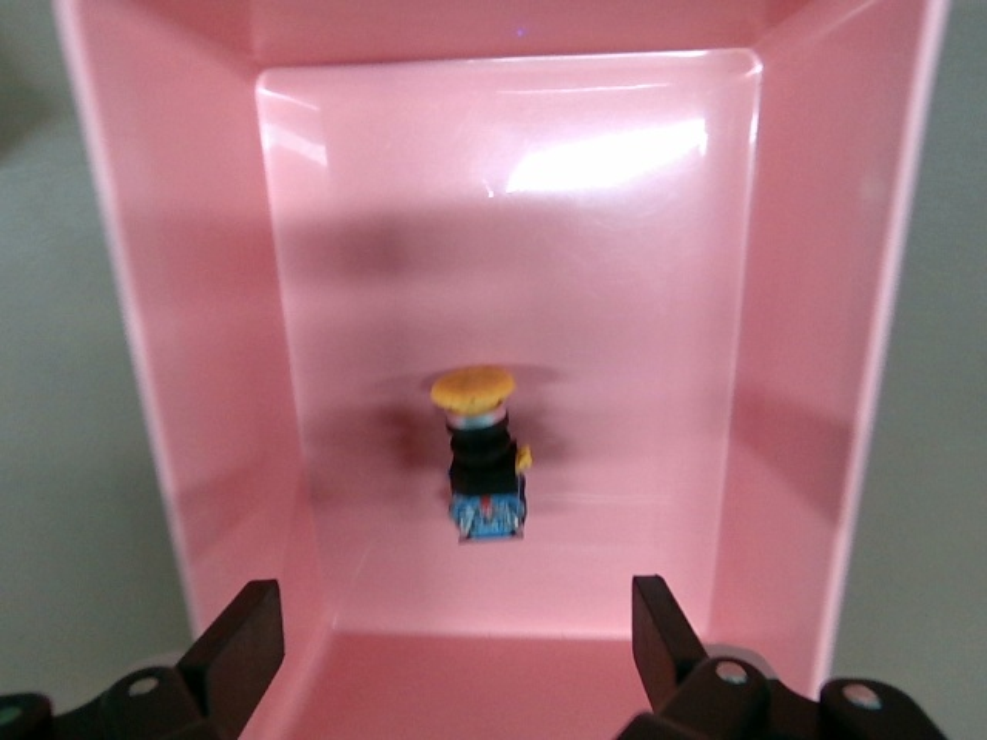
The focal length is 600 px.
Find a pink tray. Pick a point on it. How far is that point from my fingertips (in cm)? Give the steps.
Where the fingertips would meet: at (457, 589), depth ≈ 16.4 cm
Pink tray: at (636, 204), depth ≈ 26.9 cm
Ahead = object depth - fingertip depth = 26.9 - 16.4 = 10.5 cm
Right of the fingertips ≈ 7.4 cm
Down from the fingertips ≈ -13.6 cm
Total distance = sqrt(ahead^2 + right^2 + down^2) = sqrt(10.5^2 + 7.4^2 + (-13.6)^2) = 18.7 cm
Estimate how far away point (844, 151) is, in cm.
18.8
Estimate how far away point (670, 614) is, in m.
0.129
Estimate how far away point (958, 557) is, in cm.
31.1
